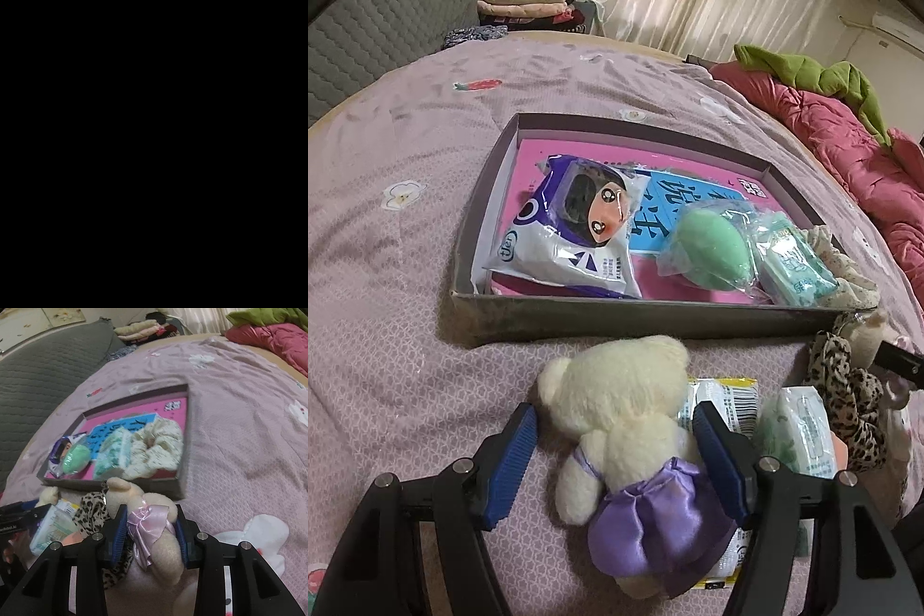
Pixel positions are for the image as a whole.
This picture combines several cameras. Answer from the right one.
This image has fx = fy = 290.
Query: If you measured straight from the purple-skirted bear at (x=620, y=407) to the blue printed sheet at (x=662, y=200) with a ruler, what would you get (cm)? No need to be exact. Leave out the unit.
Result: 18
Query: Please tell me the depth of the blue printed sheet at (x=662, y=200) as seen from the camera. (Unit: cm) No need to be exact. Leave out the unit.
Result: 22
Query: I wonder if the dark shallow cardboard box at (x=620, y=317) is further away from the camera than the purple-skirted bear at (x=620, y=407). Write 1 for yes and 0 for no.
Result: 1
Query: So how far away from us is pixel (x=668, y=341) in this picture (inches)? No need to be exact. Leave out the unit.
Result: 5
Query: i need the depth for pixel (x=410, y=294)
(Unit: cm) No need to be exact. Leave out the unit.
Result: 13
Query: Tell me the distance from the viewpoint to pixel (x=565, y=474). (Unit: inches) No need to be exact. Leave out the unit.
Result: 4
